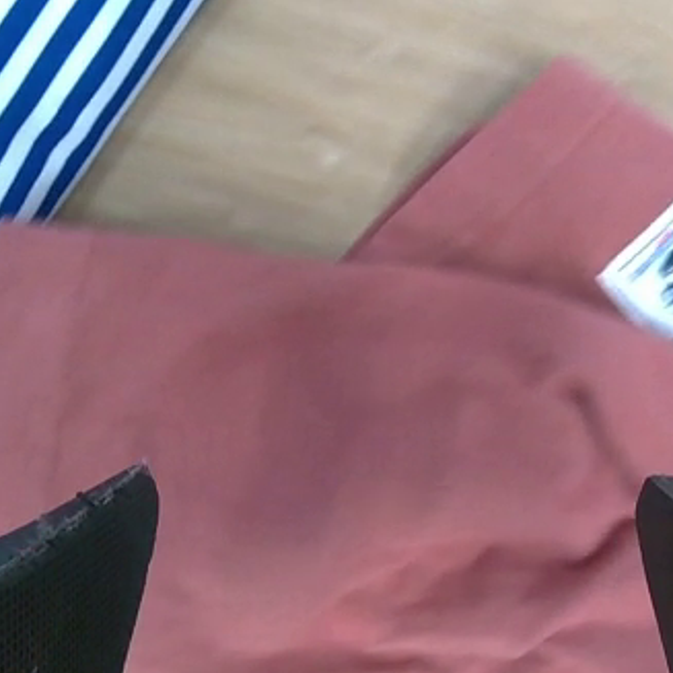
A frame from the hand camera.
Given the gripper's current pointing direction, how far ahead of the fingertips is the red cloth near x=404, y=439? -> 61 millimeters
